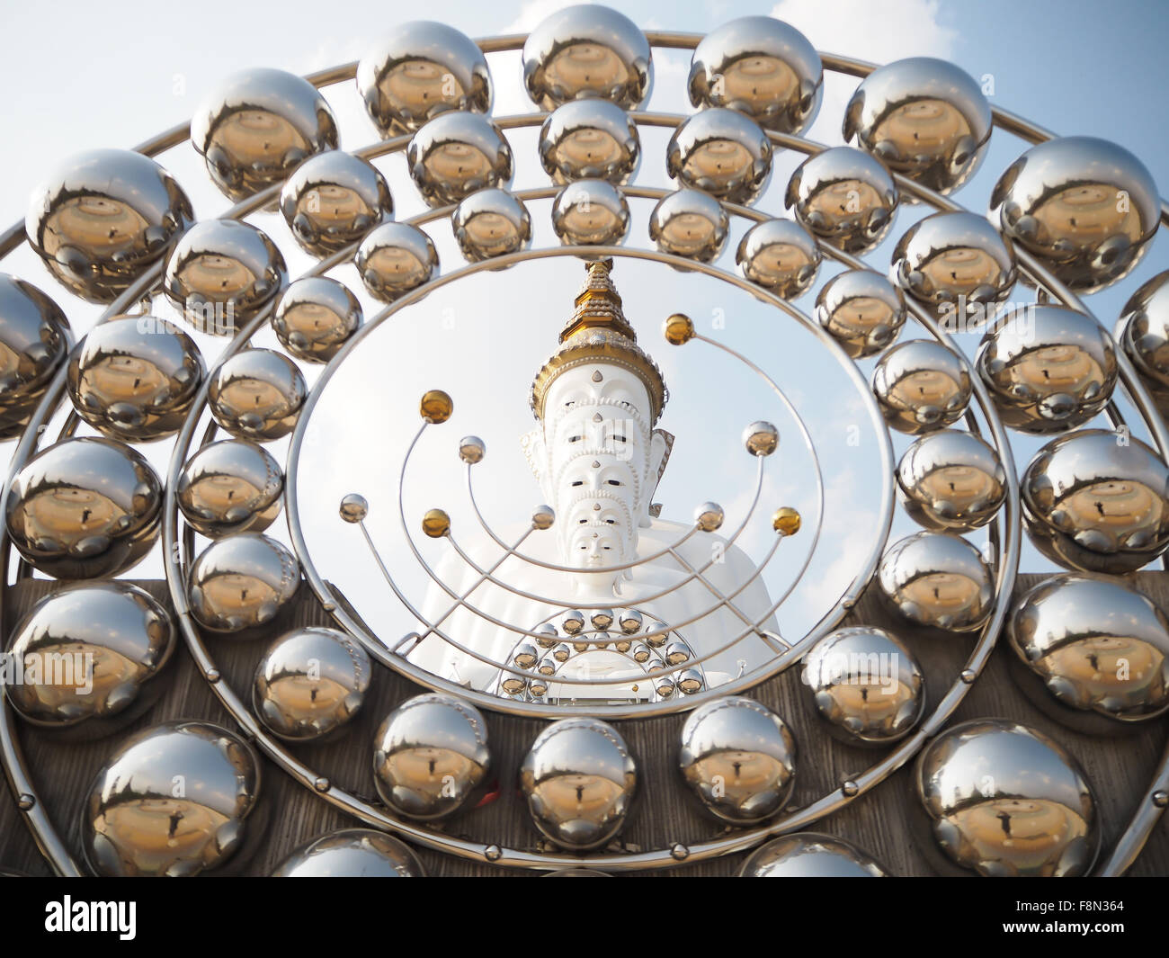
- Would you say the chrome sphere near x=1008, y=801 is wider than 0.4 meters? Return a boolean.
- false
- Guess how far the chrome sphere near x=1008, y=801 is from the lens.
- 1.57 meters
